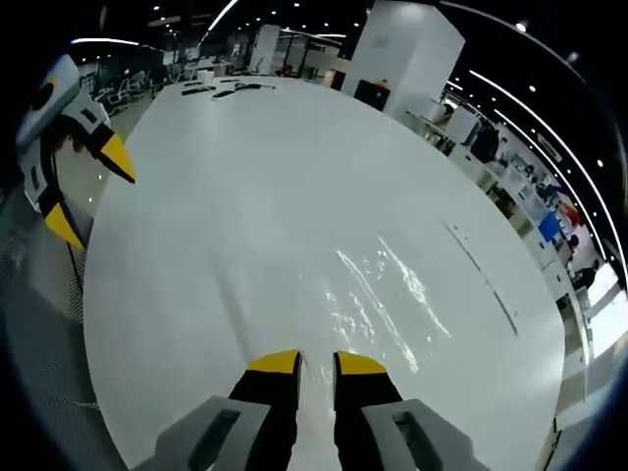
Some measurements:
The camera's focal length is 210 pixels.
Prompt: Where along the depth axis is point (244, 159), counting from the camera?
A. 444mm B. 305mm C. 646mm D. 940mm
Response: B. 305mm

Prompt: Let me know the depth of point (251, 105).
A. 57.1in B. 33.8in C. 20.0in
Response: C. 20.0in

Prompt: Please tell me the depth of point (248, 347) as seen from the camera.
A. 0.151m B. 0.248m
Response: A. 0.151m

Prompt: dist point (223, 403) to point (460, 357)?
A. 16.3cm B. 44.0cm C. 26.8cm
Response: C. 26.8cm

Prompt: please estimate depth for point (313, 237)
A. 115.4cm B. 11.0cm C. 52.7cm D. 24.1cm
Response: D. 24.1cm

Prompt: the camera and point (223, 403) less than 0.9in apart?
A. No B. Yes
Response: A. No

